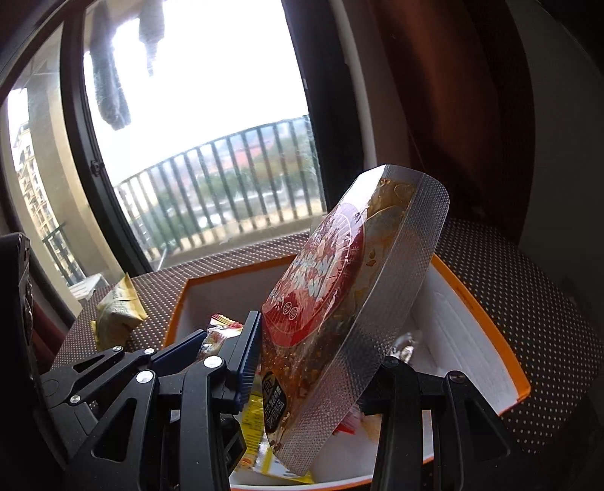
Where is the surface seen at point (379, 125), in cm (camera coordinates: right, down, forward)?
(17.5, -31.3, 45.4)

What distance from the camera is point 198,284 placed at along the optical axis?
0.268 m

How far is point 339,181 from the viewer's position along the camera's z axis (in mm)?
626

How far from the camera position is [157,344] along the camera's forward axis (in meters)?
0.331

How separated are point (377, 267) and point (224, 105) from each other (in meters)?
0.656

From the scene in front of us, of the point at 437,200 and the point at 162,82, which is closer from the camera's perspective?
the point at 437,200

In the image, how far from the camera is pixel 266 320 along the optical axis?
0.382 feet

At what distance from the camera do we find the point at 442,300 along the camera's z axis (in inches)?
8.23

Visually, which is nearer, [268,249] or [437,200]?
[437,200]

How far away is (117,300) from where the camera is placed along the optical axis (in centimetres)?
31.8

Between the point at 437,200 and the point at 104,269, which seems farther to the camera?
the point at 104,269

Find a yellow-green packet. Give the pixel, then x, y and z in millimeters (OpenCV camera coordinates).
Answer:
(117, 306), at (-319, 78, 306)

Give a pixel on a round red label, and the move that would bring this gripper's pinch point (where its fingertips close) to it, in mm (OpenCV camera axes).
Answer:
(332, 295), offset (10, -24, -44)

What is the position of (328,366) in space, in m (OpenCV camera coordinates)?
(0.009, 0.037, 0.076)

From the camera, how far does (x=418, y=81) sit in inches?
12.36

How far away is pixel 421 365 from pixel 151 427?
266 millimetres

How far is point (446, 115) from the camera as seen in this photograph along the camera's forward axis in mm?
323

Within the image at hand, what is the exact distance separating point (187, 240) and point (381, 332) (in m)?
0.794

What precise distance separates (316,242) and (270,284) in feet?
0.561
